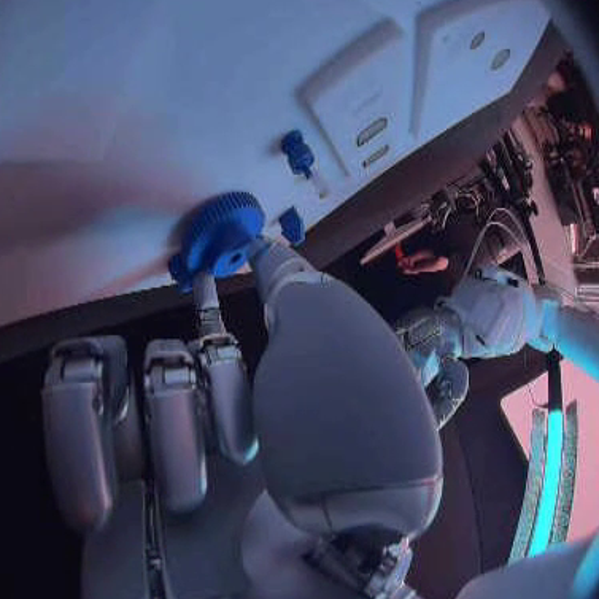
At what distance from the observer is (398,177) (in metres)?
0.26

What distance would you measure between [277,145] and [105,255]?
0.11 m

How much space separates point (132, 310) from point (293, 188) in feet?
0.64

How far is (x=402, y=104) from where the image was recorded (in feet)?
0.36

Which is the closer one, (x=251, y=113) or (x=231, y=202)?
(x=251, y=113)

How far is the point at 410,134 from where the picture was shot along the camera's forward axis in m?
0.16

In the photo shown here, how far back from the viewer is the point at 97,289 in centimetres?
10.4

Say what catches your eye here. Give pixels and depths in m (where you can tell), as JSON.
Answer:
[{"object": "board", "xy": [127, 97]}, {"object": "gear", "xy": [218, 231], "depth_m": 0.119}]

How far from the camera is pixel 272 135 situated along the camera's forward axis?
97 mm

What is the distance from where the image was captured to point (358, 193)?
24.1 centimetres

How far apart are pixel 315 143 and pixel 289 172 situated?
2.4cm

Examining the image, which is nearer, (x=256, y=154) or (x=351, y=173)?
(x=256, y=154)

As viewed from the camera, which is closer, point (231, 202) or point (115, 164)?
point (115, 164)

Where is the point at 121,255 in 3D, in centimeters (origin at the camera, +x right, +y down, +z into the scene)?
(-10.3, -2.3, 9.6)

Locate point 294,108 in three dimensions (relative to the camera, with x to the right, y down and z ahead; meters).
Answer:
(0.000, -0.072, 0.088)

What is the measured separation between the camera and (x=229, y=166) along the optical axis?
0.10 metres

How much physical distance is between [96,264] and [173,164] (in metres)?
0.07

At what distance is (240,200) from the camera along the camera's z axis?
12.0 centimetres
